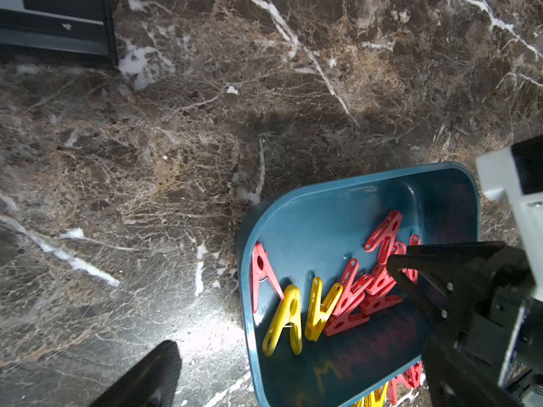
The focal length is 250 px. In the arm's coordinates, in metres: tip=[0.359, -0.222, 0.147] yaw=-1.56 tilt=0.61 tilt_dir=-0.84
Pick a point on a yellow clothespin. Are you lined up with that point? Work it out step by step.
Yellow clothespin: at (288, 309)
Spot straight below the gripper: (250, 291)
Error right in the image ≈ 0.050 m
Error up in the image ≈ -0.044 m
Image right, in the arm's axes = (cos(yaw), sin(yaw)) = (cos(-1.56), sin(-1.56)) = (0.011, -1.000)
Image up, in the arm's axes = (-sin(yaw), cos(yaw)) = (1.000, 0.011)
Move = error right * image right + error up * image up = 0.050 * (0.011, -1.000) + (-0.044) * (1.000, 0.011) = (-0.043, -0.050) m
Goal = tip + move = (0.359, -0.222) + (-0.043, -0.050) = (0.316, -0.272) m
Length of the move = sqrt((-0.043)^2 + (-0.050)^2) = 0.066 m
Lined up (within 0.02 m)? 0.066 >= 0.02, so no
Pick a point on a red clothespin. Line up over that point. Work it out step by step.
Red clothespin: at (261, 270)
Spot straight below the gripper: (250, 291)
Error right in the image ≈ 0.026 m
Error up in the image ≈ -0.007 m (measured in the arm's xy plane; from this camera angle, the point appears above the landing spot)
Image right, in the arm's axes = (cos(yaw), sin(yaw)) = (cos(-1.56), sin(-1.56)) = (0.011, -1.000)
Image up, in the arm's axes = (-sin(yaw), cos(yaw)) = (1.000, 0.011)
Move = error right * image right + error up * image up = 0.026 * (0.011, -1.000) + (-0.007) * (1.000, 0.011) = (-0.007, -0.026) m
Goal = tip + move = (0.359, -0.222) + (-0.007, -0.026) = (0.352, -0.248) m
Length of the move = sqrt((-0.007)^2 + (-0.026)^2) = 0.027 m
Already lined up (within 0.02 m)? 0.027 >= 0.02, so no
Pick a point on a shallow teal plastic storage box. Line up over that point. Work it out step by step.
Shallow teal plastic storage box: at (313, 226)
Spot straight below the gripper: (250, 291)
Error right in the image ≈ 0.082 m
Error up in the image ≈ 0.021 m
Image right, in the arm's axes = (cos(yaw), sin(yaw)) = (cos(-1.56), sin(-1.56)) = (0.011, -1.000)
Image up, in the arm's axes = (-sin(yaw), cos(yaw)) = (1.000, 0.011)
Move = error right * image right + error up * image up = 0.082 * (0.011, -1.000) + 0.021 * (1.000, 0.011) = (0.022, -0.082) m
Goal = tip + move = (0.359, -0.222) + (0.022, -0.082) = (0.381, -0.304) m
Length of the move = sqrt(0.022^2 + (-0.082)^2) = 0.085 m
Already lined up (within 0.02 m)? 0.085 >= 0.02, so no
